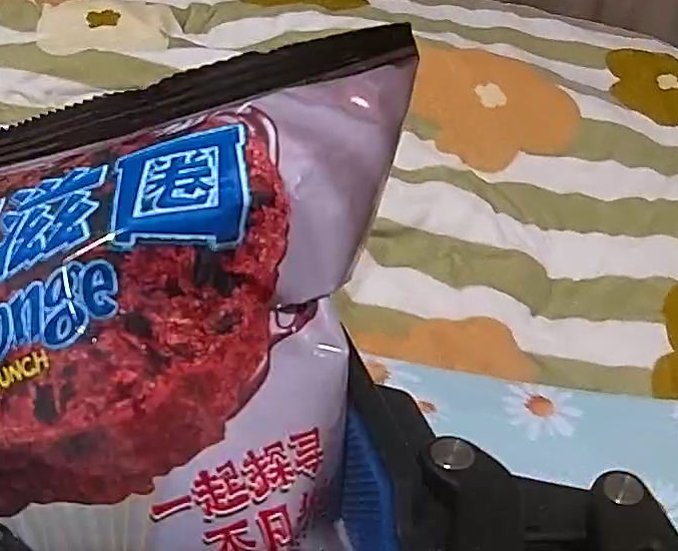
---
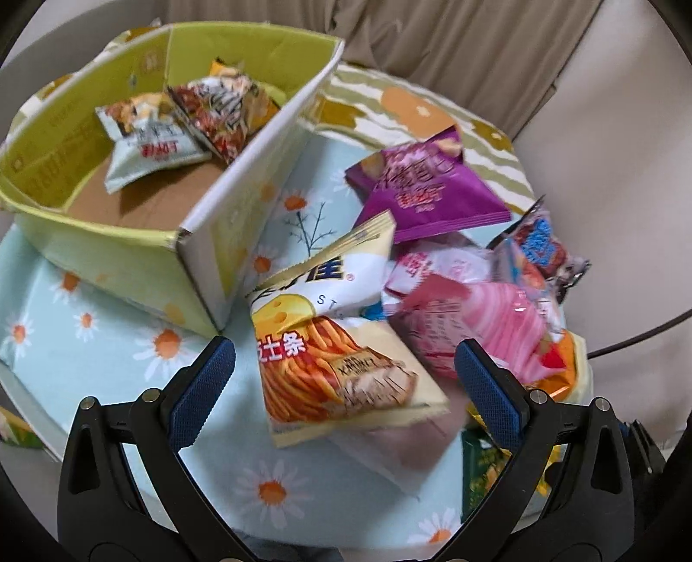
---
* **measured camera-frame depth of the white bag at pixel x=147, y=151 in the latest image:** 17.6 cm.
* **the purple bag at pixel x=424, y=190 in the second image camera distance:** 20.1 cm.
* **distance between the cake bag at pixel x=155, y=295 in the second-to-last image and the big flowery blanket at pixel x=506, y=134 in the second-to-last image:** 86.7 cm.
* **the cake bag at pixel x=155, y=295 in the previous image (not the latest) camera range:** 8.1 cm.
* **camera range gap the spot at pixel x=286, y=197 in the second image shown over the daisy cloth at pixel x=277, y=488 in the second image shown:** 12.1 cm.
